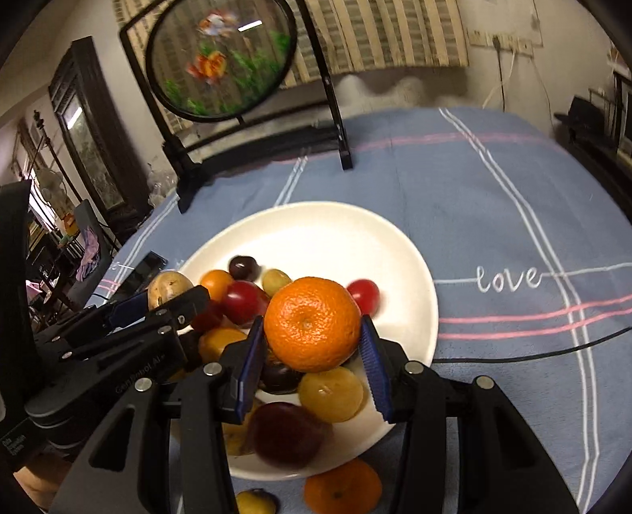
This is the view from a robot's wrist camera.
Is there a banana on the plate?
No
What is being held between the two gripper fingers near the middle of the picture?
A mandarin orange
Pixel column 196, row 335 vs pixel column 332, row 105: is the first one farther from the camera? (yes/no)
no
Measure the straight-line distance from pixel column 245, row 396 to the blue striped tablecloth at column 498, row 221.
I'd say 26 centimeters.
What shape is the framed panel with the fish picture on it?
Round
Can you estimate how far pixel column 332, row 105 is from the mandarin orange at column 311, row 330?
I'd say 38 centimeters.
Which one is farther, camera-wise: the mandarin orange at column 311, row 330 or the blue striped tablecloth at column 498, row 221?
the blue striped tablecloth
